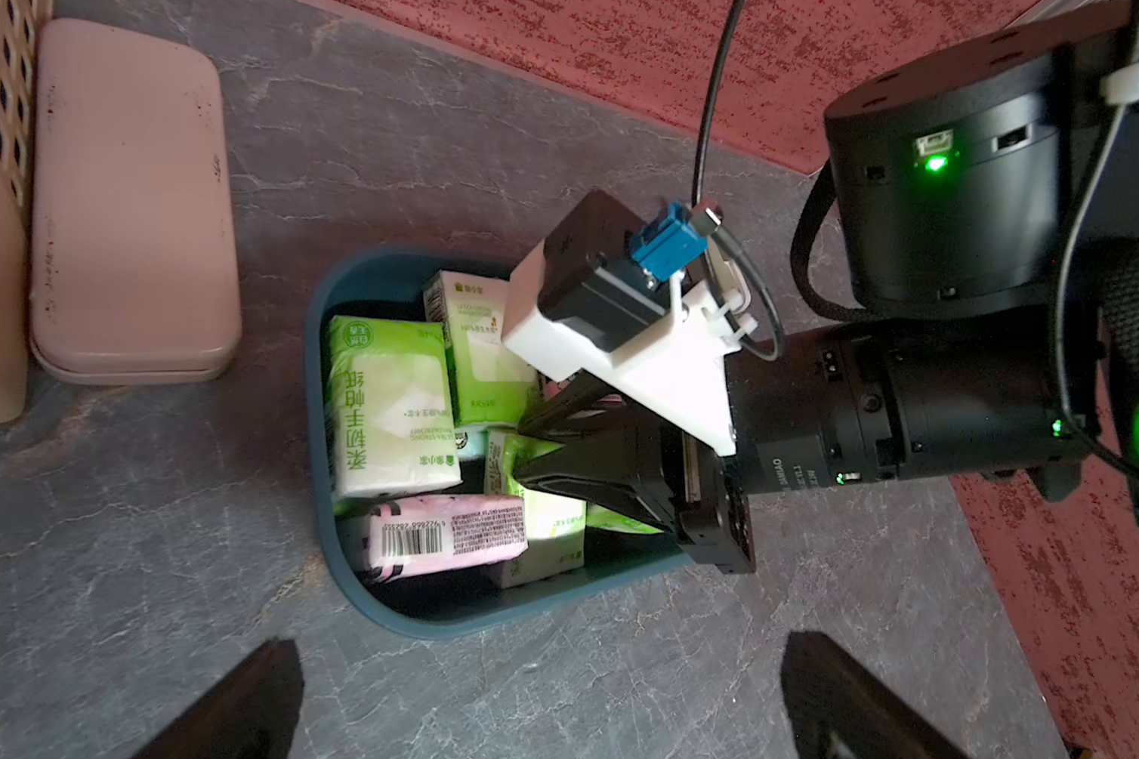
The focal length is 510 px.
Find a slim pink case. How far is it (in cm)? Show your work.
Location: (131, 196)
Edges: (135, 32), (135, 384)
Size in pixels = 384 - 32 = 352 px
True size ≈ 16.5 cm
Depth = focal length × true size / size in pixels = 510 × 16.5 / 352 = 23.9 cm
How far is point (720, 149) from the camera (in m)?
0.61
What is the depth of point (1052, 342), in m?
0.14
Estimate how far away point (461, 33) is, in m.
0.44
